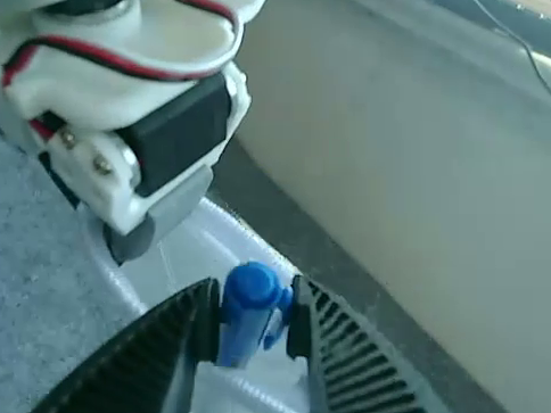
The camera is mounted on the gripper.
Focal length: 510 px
Pick the nearer of point column 124, row 147 and the pale wall near column 432, row 182.
Answer:
Point column 124, row 147.
Say how far point column 263, row 124 is from the pale wall near column 432, row 182. Report lengths in centimetres.
Answer:
About 25.5cm.
How far from point column 508, row 369 is point column 89, row 98? Report lengths in centimetres.
Answer:
About 45.6cm.
ok so point column 131, row 277 and point column 89, row 98, which one is further away from the camera in this shot
Answer:
Point column 131, row 277.
Distance of point column 263, row 124 from the lens? Report lengths in centimetres.
Answer:
About 67.2cm.
Which one is farther, camera-wise: point column 122, row 364 or point column 510, row 96?
Answer:
Point column 510, row 96.
In this picture, how far from the camera is point column 508, row 369? Report lengths in centimetres.
Answer:
About 45.6cm.
What's the distance between point column 131, row 277 and point column 510, row 96? Report lengths in centimetres.
Answer:
About 38.1cm.
